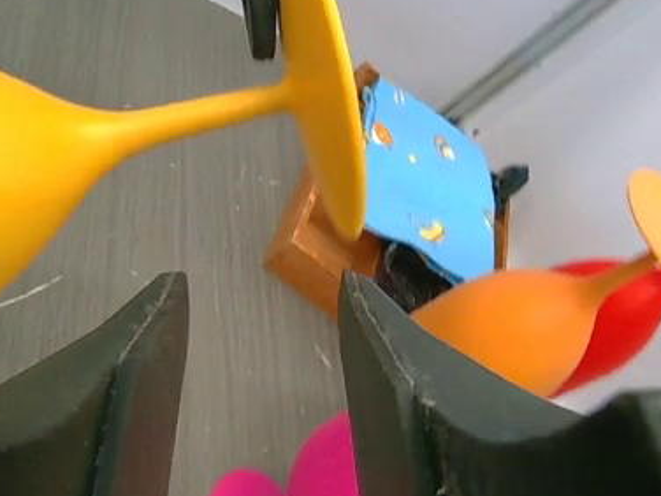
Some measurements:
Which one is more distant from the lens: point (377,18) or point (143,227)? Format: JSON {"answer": "point (377,18)"}
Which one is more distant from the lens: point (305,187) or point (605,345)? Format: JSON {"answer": "point (305,187)"}
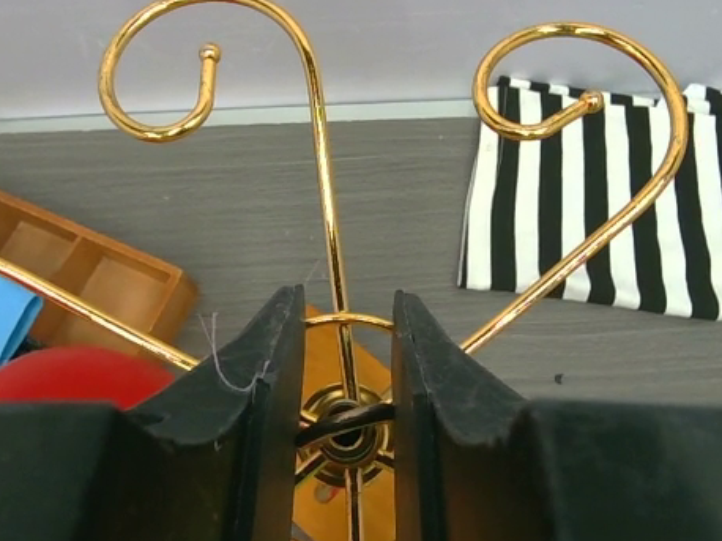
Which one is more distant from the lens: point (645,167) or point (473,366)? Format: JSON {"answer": "point (645,167)"}
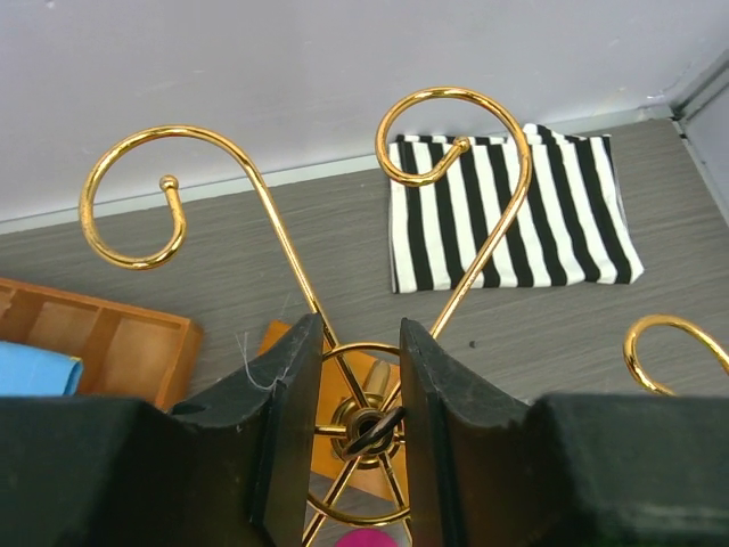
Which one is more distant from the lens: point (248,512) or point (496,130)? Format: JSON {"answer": "point (496,130)"}
